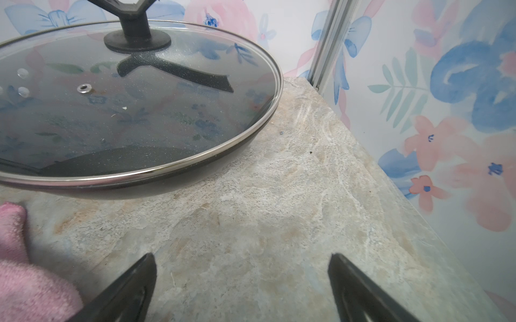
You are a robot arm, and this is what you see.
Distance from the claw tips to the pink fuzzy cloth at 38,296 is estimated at 15 cm.
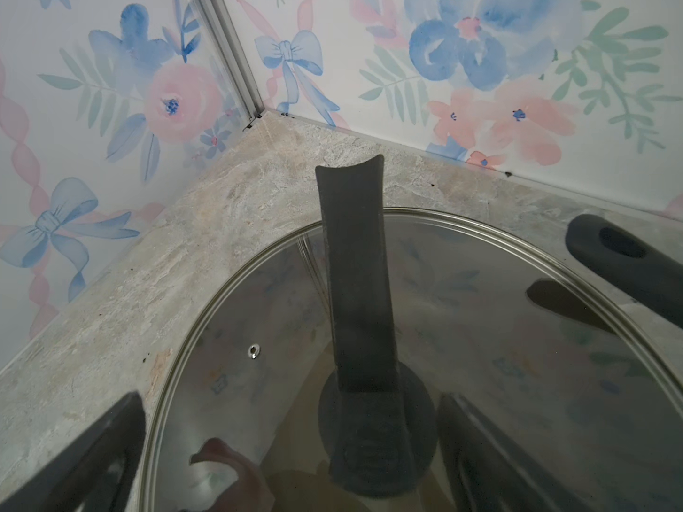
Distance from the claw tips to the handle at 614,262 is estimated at 21 cm.
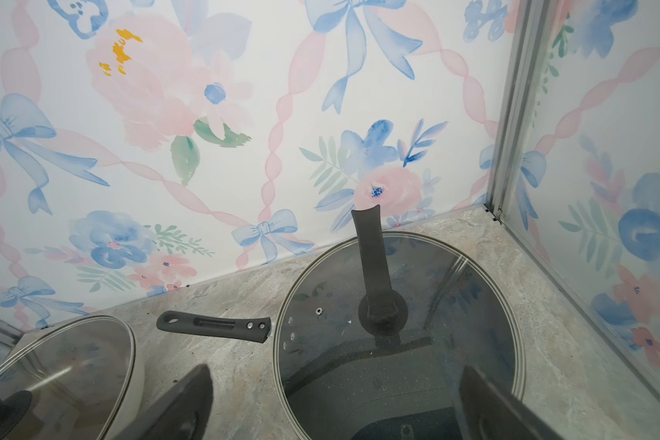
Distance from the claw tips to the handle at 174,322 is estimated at 40 cm.
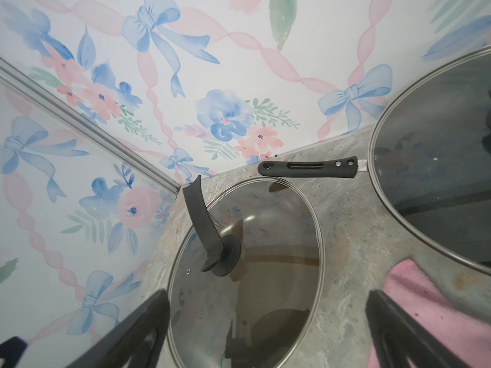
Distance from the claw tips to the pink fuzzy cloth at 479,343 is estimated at 28 cm.
